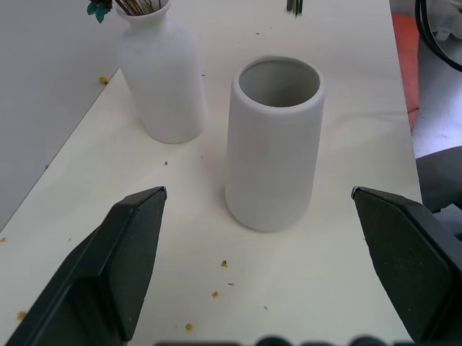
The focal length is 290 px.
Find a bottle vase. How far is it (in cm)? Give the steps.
Location: (162, 80)
Opposite edges: (123, 73), (200, 67)
Apparent size = sqrt((200 - 123)^2 + (73 - 67)^2) = 77 px
Physical size ≈ 7.4 cm
Distance = focal length * physical size / apparent size = 290 * 7.4 / 77 = 27.9 cm
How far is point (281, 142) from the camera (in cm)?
17.5
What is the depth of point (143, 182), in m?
0.299
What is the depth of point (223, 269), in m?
0.245
